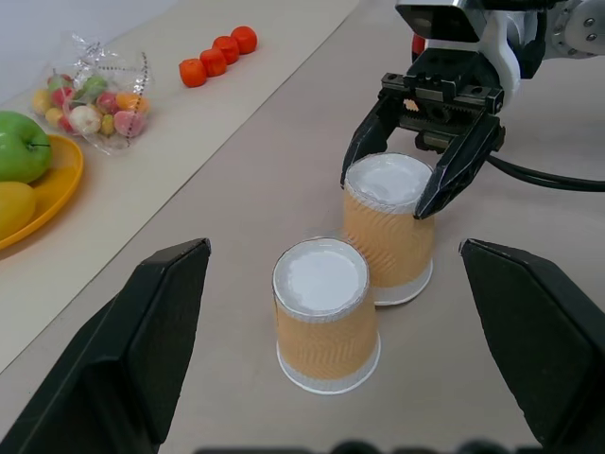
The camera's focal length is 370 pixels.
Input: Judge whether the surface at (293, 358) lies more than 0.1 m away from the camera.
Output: yes
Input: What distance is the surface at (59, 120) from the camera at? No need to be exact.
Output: approx. 0.46 m
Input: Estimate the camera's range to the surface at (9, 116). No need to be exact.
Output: approx. 0.38 m
